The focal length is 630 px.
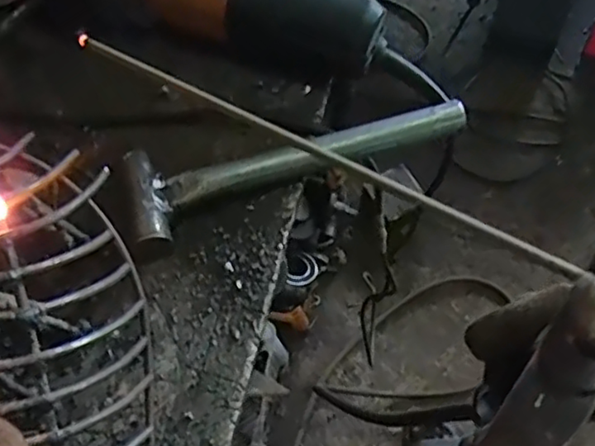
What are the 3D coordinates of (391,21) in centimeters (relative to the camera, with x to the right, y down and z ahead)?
(23.2, -50.0, 155.8)

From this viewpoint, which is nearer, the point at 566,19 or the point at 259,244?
the point at 259,244

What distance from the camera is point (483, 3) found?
1.540m

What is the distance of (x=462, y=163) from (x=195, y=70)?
1.080 meters

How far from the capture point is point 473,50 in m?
1.481

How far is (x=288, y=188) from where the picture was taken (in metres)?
0.445

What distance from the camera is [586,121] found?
1421mm

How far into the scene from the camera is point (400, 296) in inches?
51.91

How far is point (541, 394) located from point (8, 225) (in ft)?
0.857

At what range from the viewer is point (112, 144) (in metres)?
0.474

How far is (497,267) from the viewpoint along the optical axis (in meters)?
1.302

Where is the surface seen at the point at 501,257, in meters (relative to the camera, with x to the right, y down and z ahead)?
(0.419, 0.071, 1.295)

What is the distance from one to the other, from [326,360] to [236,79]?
0.895 meters

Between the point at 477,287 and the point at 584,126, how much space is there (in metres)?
0.459

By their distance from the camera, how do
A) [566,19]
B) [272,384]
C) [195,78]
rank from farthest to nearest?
1. [566,19]
2. [272,384]
3. [195,78]

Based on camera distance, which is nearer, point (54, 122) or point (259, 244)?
point (259, 244)

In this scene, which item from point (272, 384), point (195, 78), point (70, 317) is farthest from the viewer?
point (272, 384)

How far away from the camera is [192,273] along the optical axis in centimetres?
42.6

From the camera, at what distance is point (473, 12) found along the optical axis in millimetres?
1532

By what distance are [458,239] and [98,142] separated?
1.006m

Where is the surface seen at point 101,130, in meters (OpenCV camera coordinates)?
(-0.150, -0.070, 0.480)

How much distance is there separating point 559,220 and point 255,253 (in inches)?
43.62

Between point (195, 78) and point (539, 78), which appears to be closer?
point (195, 78)
